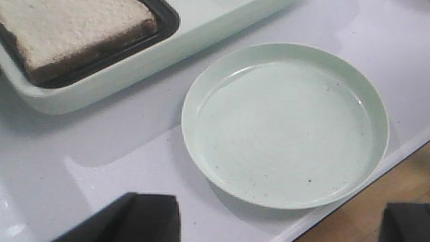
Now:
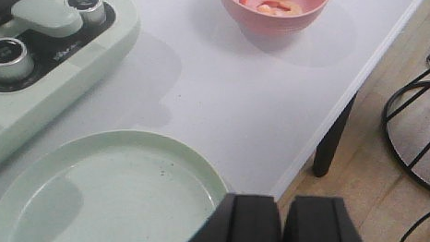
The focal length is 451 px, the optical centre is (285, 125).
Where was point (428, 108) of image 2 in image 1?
out of view
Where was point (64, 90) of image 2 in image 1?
[265, 1]
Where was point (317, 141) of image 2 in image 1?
out of view
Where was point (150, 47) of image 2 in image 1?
out of view
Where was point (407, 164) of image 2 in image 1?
out of view
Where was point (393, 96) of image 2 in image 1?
out of view
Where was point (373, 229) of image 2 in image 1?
out of view
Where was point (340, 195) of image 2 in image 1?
out of view
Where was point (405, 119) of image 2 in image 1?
out of view
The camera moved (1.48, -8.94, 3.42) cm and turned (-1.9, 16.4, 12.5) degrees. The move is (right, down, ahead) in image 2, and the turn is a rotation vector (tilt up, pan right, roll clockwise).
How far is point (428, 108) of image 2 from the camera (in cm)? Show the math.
In image 1: out of view, so can't triangulate
Estimated depth: about 166.0 cm
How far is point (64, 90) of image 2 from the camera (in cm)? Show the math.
In image 1: (265, 1)
Lens distortion: small
With the camera's turn undone = (265, 1) rotated by (1.9, -16.4, -12.5) degrees = (99, -1)
Parallax in y = -1 - 90 = -91 px
Pixels from centre = -1 - 125 = -126 px
Depth = (focal length * move down - pixels from centre * move ahead) / parallax = (451 * (-8.94) - (-126) * 3.42) / (-91) = (-4031.94 - (-430.92)) / (-91) = -3601.02 / (-91) = 39.6 cm
